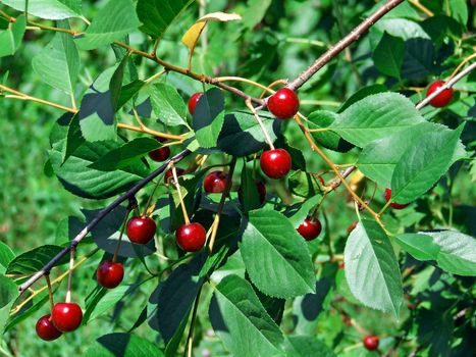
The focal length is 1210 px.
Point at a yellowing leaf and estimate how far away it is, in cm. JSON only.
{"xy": [201, 24], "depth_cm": 79.1}
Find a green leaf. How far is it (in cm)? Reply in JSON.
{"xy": [394, 149], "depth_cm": 81.8}
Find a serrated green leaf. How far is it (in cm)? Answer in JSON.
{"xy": [373, 268], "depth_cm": 79.1}
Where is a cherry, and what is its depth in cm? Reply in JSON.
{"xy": [275, 163], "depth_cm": 79.3}
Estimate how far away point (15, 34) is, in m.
0.73
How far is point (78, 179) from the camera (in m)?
0.86
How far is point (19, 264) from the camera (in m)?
0.82
